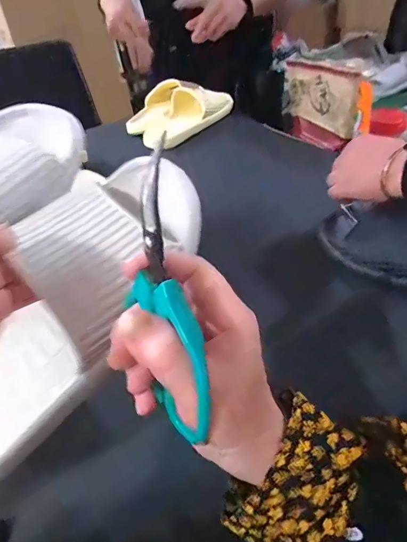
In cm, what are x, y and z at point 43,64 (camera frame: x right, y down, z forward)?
(-45.2, -58.4, 110.0)

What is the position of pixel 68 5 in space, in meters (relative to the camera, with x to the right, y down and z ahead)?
(-0.584, -1.149, 1.686)

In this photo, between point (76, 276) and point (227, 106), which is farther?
point (227, 106)

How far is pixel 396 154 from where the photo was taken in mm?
410

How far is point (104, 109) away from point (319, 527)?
204.1 cm

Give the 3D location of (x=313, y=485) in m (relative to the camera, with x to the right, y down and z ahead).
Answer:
(0.058, 0.114, 0.206)

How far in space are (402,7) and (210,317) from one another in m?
2.72

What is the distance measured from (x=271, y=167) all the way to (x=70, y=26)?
4.662ft

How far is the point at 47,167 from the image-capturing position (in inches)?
11.81

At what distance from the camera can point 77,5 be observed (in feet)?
5.49

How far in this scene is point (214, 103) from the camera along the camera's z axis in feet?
2.88

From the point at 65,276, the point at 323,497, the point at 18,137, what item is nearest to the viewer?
the point at 323,497

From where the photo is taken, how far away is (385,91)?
1.38 meters

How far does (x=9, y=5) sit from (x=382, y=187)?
1941 millimetres

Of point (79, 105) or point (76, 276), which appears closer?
point (76, 276)

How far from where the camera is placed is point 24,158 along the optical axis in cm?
27.3

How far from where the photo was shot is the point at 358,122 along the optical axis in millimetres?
744

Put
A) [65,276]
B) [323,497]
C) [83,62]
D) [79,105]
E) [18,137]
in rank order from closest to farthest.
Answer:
[323,497] → [65,276] → [18,137] → [79,105] → [83,62]

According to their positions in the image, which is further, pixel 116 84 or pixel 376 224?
pixel 116 84

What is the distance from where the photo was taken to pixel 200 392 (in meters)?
0.18

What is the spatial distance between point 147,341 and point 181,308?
2.2cm

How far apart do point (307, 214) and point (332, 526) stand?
2.338ft

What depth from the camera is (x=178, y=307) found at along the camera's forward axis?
185 millimetres
